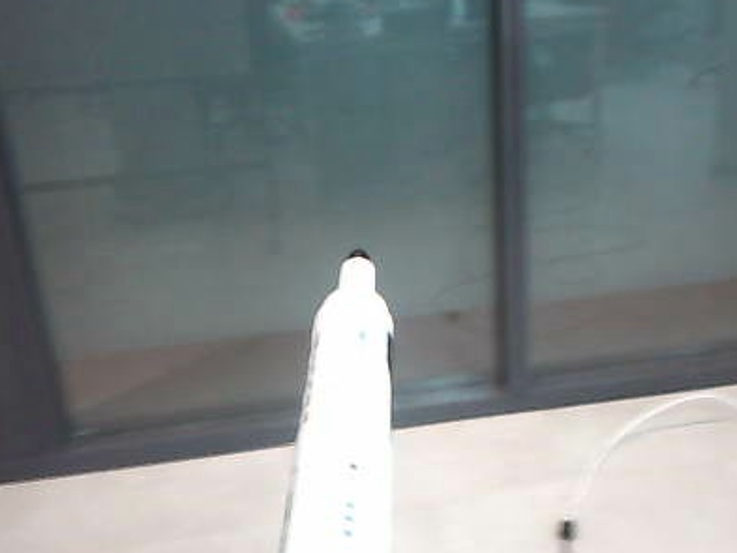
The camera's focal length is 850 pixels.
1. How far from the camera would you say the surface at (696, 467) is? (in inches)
~69.2 inches
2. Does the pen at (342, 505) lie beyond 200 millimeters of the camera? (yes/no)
no
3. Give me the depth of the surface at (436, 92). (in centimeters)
~175.8 centimeters
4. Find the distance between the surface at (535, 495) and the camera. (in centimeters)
~166.6 centimeters
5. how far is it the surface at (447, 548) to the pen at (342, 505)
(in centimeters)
~148.9 centimeters
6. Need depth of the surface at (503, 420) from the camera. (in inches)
~76.9 inches
